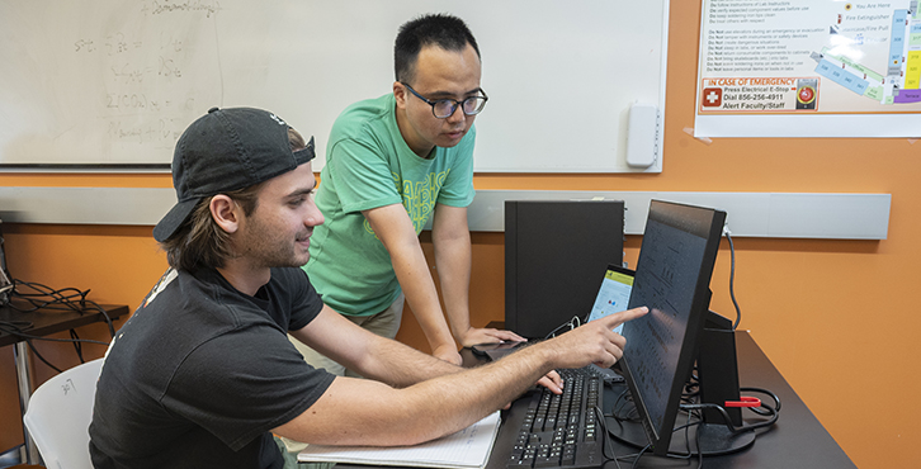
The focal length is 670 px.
1. Work out how far the computer monitor at x=669, y=312 is from the camera's viewpoint.
Roughly 78.9 centimetres
2. Is the black-framed eyeglasses at x=453, y=104 out past 200 centimetres from the camera? Yes or no?
No
3. How far away from the viewer does the monitor stand at x=709, y=393 sit?
Roughly 94.1 centimetres
4. How far back is the spot at x=589, y=128 relative to the spot at x=222, y=349, as seen by the camera?
Roughly 83.0 centimetres
5. Looking at this photo, is the black baseball cap at x=227, y=159 or the desktop computer tower at x=557, y=260 farther from where the picture was taken?
The desktop computer tower
6. I'd like to know the distance between the black baseball cap at x=227, y=159 and the computer monitor at x=669, y=312.
Roughly 58.9 centimetres
7. Tell me whether the spot at x=250, y=351 is closer to the camera than the spot at x=555, y=122. Yes or no?
Yes
8. Can you measure the black-framed eyeglasses at x=453, y=104 to the spot at x=589, y=128?
Roughly 51.8 centimetres
